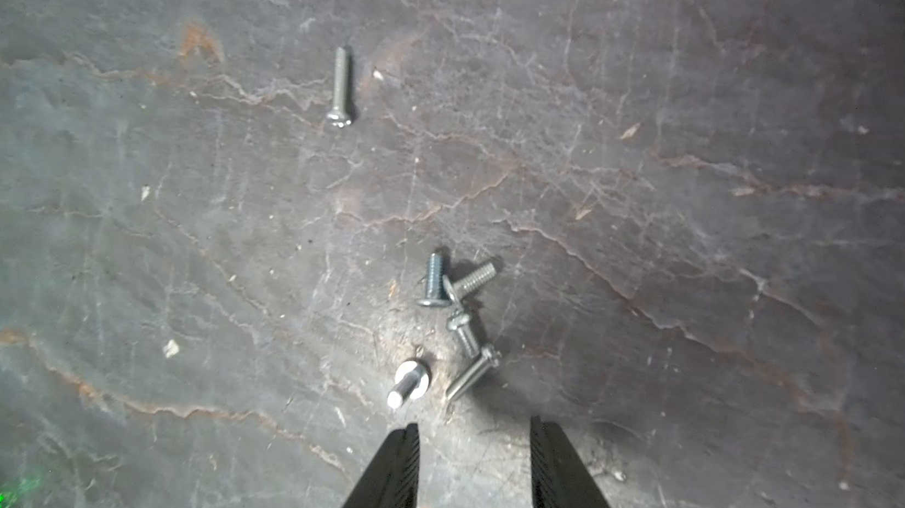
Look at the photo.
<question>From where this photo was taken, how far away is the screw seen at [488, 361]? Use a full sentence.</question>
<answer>The distance between the lens and the screw seen at [488, 361] is 118 mm.</answer>
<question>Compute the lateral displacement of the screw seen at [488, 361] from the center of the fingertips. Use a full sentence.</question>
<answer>Seen from the wrist camera, the screw seen at [488, 361] is offset from the fingertips by 3 mm right.</answer>
